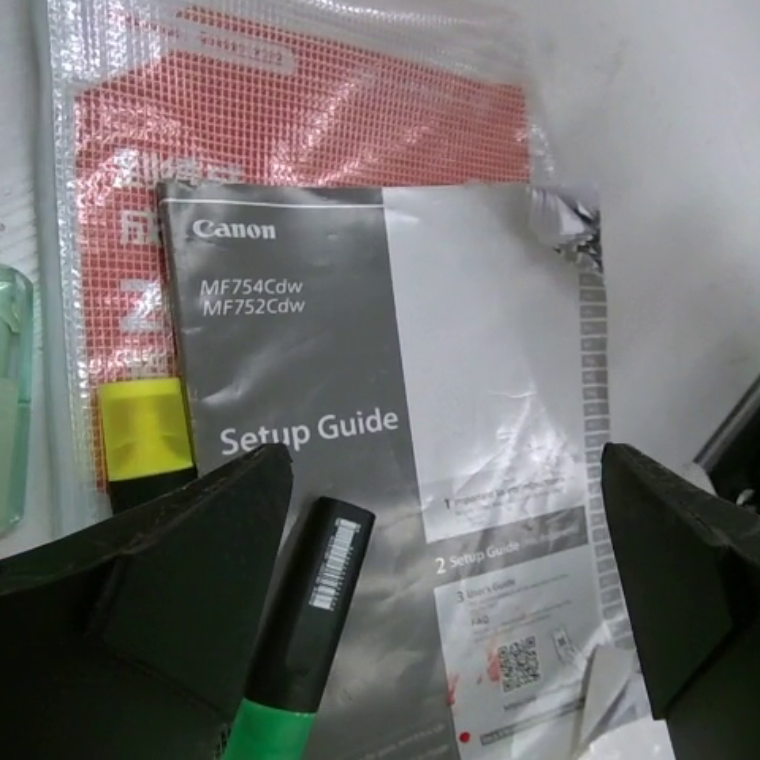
1. Approaching the yellow highlighter at (146, 428) to sweep it apart from the green cap at (265, 732): come at it from the right or left, in camera terms?
right
2. Suppose the yellow highlighter at (146, 428) is slid to the left in the camera's view while the gripper stays still. Relative to the gripper, is the yellow highlighter at (146, 428) moving away from it or toward it?
away from it
3. If the green highlighter at (293, 661) were moved to the opposite side of the gripper, would it then be to the right of the gripper from the camera's view?
yes
4. Would it be wrong to say the green cap at (265, 732) is in the right half of the picture?
yes
